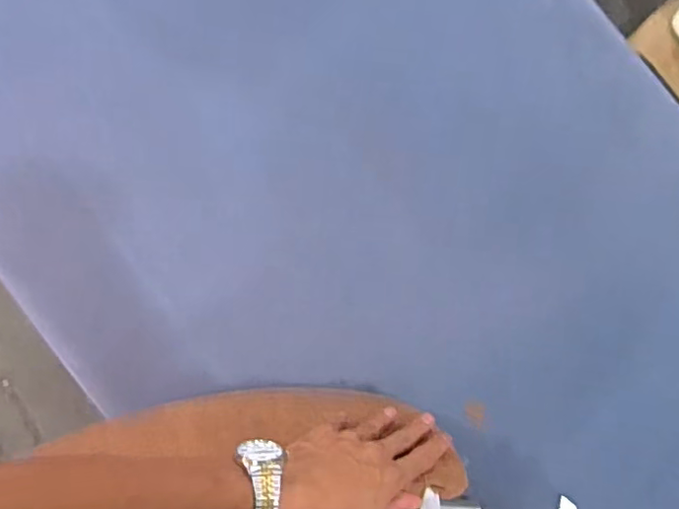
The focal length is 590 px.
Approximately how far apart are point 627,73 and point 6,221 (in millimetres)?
741

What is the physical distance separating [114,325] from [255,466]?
0.328 meters

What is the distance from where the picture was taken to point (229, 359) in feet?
2.173

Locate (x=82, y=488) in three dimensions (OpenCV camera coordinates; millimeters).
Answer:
(-145, 133, 318)

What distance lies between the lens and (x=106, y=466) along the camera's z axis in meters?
0.331

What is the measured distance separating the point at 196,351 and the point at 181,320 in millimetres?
40

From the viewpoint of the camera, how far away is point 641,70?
0.741 m

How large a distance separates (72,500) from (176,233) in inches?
16.06

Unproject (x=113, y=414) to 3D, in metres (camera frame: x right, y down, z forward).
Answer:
(-0.252, 0.181, 0.637)

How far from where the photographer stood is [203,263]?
0.678 m

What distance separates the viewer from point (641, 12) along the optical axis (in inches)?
65.26

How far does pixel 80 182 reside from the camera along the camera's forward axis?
686 mm

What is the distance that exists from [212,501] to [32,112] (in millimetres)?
541

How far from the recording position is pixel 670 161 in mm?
736

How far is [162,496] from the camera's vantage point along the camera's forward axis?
0.349 metres

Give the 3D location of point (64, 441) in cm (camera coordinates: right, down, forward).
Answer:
(-27.5, 19.0, 57.1)

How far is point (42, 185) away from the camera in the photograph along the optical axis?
0.680 m
